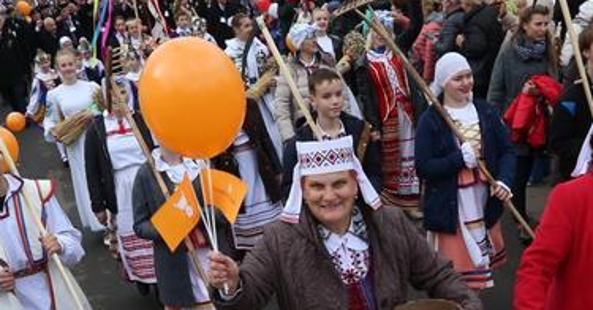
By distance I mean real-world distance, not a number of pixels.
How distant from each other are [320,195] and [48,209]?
2001 millimetres

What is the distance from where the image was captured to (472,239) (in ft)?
16.3

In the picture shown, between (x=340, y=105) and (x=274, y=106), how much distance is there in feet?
5.89

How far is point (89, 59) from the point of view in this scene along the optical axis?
11810 mm

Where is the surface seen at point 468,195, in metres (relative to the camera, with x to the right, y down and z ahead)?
(1.19, 0.28, 4.90)

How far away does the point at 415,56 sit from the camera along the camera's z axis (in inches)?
383

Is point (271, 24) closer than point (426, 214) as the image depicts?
No

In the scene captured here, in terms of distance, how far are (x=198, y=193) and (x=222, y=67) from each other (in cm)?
136

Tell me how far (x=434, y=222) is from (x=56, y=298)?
7.89 feet

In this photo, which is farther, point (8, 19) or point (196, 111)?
point (8, 19)

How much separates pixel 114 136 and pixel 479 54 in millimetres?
3987

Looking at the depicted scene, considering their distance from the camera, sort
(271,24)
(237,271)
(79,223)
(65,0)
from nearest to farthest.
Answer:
(237,271)
(79,223)
(271,24)
(65,0)

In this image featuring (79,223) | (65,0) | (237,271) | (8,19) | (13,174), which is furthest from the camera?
(65,0)

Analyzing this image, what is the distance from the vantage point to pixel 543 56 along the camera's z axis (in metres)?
6.27

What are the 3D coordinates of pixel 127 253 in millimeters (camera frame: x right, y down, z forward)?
(-1327, 795, 6080)

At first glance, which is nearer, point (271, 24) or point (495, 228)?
point (495, 228)

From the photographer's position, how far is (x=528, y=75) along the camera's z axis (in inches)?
247

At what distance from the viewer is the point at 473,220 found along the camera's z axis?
16.3 feet

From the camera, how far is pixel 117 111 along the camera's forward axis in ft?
20.2

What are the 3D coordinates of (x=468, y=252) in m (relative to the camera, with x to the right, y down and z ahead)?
(1.21, 0.68, 4.98)

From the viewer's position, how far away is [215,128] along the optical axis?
128 inches

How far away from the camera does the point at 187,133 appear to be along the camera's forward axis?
3217mm

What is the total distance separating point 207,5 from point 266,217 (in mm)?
14689
